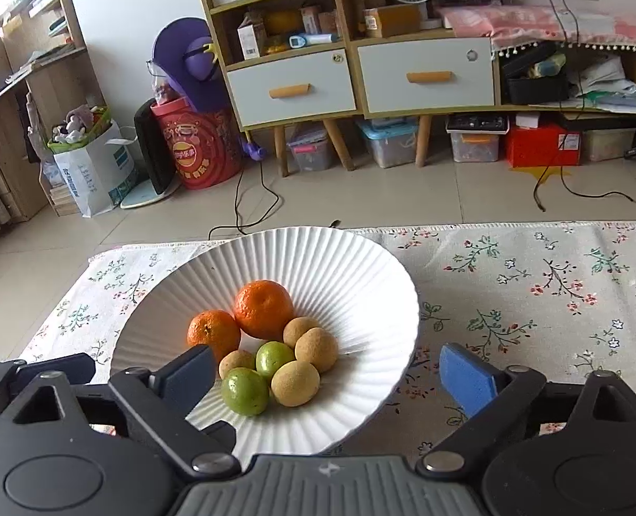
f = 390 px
Relative to the camera, the floral tablecloth @ <594, 300> sits at a depth of 0.236 metres.
The white ribbed plate @ <362, 300> lies at roughly 0.258 metres from the camera.
Of pixel <319, 303> and pixel <301, 212>, the one with the larger depth is pixel <301, 212>.
Pixel <280, 104> lies at roughly 1.069 metres from the camera.
